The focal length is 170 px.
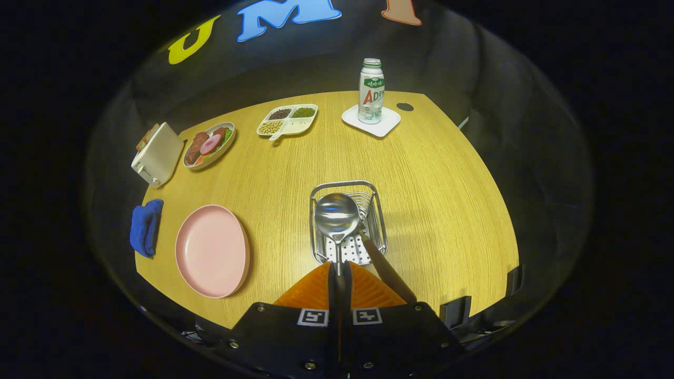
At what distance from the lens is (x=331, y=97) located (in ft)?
1.628

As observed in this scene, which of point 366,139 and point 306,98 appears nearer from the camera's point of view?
point 366,139

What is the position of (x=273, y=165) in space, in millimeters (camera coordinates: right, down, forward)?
(-148, -71, 340)

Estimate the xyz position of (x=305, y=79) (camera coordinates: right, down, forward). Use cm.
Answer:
(-12.2, -44.0, 43.5)

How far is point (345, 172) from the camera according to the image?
32.3 cm

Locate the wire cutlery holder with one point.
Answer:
(357, 251)

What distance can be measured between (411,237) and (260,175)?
0.321 metres

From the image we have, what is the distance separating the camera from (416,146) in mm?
359

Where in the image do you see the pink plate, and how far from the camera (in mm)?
(212,251), 233 mm

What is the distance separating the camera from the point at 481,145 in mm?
454

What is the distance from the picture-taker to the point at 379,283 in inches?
3.92

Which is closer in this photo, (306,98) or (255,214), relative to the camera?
(255,214)

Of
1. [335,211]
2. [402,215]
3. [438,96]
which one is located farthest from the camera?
[438,96]

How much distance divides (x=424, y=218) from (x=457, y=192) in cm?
11.1

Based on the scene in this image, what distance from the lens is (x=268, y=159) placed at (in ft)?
1.148

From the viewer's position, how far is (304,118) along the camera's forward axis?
0.405 meters

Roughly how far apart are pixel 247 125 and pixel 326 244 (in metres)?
0.486

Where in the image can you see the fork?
(387, 271)

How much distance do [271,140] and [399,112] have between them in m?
0.371

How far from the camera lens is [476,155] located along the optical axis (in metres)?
0.344
